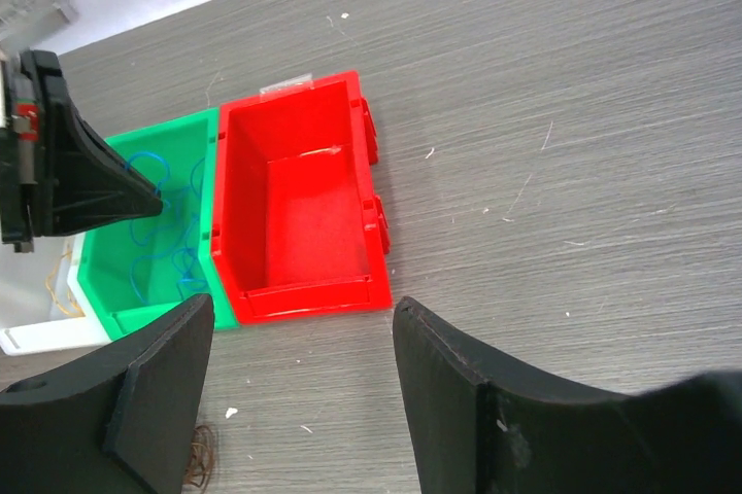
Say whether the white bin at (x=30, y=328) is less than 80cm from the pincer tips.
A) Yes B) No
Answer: A
